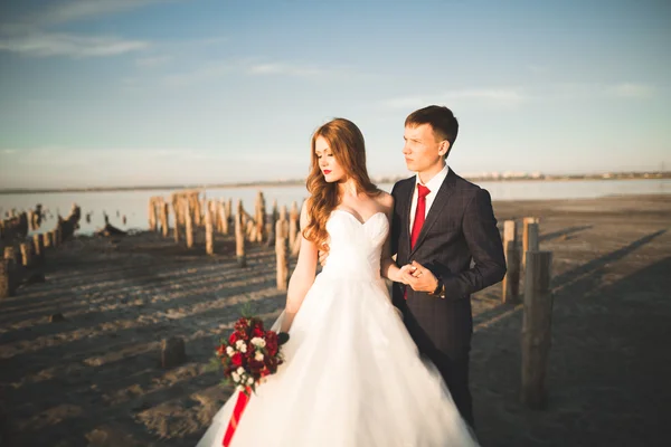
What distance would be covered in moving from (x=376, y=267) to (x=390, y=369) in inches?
31.2

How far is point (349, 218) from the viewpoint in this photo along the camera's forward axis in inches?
123

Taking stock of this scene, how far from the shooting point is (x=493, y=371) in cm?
575

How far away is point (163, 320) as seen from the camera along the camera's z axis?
8508 mm

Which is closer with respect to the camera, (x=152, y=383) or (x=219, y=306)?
(x=152, y=383)

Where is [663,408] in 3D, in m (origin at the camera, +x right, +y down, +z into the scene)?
(3.77, 2.12, 4.62)

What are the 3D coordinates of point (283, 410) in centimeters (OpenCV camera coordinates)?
(-35, 125, 268)

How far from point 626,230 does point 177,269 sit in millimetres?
19095

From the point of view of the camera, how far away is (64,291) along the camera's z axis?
1104 centimetres

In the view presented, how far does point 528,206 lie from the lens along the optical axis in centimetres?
3462

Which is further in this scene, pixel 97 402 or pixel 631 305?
pixel 631 305

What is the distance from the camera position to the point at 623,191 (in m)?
50.5

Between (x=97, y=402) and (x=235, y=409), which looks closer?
(x=235, y=409)

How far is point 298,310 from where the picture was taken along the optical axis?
3195mm

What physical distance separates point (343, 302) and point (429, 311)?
67 cm

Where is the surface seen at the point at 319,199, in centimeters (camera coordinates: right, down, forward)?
(-13, -20, 329)

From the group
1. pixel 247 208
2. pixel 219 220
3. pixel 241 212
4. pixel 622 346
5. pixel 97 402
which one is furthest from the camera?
pixel 247 208

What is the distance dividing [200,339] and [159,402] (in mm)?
2256

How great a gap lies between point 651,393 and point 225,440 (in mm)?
5088

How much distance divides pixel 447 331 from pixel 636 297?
8.07m

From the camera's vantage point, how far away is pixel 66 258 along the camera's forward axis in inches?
645

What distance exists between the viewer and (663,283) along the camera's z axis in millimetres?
9664

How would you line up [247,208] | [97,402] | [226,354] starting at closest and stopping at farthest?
[226,354], [97,402], [247,208]
